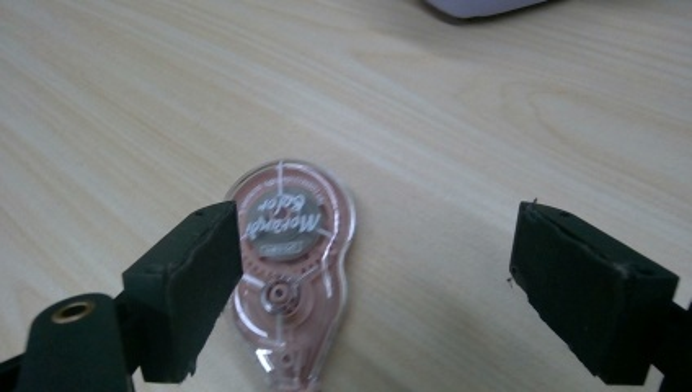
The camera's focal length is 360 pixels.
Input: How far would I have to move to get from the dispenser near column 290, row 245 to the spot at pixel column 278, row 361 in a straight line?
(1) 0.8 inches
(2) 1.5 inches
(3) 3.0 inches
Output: 2
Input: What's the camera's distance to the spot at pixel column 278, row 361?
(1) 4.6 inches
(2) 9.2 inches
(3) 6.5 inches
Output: 1
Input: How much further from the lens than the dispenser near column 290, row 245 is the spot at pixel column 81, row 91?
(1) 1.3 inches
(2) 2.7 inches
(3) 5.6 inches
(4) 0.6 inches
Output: 2
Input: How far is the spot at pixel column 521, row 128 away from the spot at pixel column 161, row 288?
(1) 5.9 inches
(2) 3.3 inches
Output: 1
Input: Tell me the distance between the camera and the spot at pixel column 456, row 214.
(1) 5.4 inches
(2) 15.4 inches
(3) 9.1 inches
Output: 1
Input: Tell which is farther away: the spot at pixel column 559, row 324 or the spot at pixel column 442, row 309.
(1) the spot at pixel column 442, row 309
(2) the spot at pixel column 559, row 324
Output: 1
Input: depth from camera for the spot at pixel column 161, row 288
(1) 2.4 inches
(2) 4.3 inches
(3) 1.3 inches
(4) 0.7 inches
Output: 1
